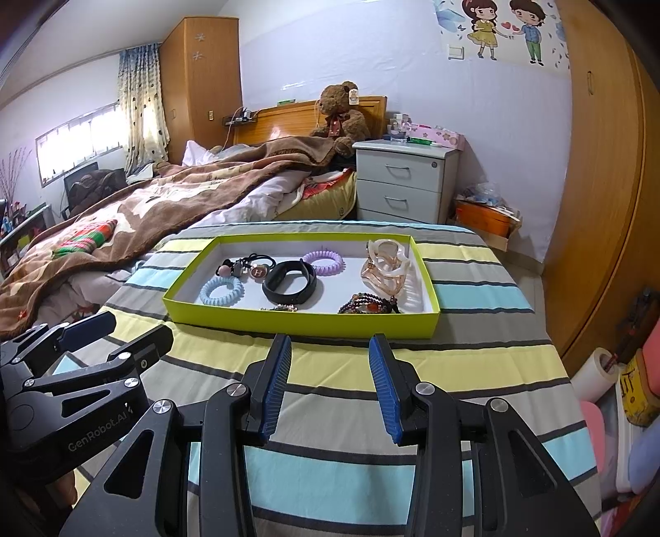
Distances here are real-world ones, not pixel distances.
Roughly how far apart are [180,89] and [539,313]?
9.822 ft

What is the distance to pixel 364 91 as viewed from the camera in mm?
1250

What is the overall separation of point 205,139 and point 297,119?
0.874 metres

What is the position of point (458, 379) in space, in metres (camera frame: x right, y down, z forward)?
(0.108, 0.084, 0.179)

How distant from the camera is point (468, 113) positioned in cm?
97.3

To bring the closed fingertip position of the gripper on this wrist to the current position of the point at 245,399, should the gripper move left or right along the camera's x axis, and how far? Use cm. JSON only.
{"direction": "left", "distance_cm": 2.9}

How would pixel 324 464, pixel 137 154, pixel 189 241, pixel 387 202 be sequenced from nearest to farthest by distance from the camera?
pixel 324 464, pixel 189 241, pixel 387 202, pixel 137 154

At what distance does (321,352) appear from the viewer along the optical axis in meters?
0.214

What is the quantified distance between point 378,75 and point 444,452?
5.521ft

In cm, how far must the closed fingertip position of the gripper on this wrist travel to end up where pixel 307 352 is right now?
9.3

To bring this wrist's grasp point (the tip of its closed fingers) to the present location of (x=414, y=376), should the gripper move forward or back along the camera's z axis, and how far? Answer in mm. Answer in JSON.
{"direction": "back", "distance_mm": 43}

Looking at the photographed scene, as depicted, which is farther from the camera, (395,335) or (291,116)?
(291,116)

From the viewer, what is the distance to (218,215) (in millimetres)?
669

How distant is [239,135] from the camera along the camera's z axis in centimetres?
192.1

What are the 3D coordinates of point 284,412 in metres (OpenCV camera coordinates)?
(-0.032, 0.100, 0.168)

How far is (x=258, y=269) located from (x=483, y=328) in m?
0.262

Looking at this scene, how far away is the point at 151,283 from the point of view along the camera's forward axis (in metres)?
0.312

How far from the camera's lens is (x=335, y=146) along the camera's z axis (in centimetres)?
107.6

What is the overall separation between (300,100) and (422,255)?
1.780 metres

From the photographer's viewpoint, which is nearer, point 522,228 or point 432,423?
point 432,423

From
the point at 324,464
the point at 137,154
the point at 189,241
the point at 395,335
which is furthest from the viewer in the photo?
the point at 137,154

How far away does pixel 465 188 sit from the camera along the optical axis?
1146 mm

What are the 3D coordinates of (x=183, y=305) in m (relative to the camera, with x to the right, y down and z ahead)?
(-0.145, 0.028, 0.224)

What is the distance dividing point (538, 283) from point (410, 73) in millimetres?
1367

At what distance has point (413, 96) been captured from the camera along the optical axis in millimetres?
1098

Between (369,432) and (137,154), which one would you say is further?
(137,154)

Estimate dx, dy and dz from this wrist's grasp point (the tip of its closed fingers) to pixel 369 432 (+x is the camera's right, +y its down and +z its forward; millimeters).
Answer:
(28, 72, 23)
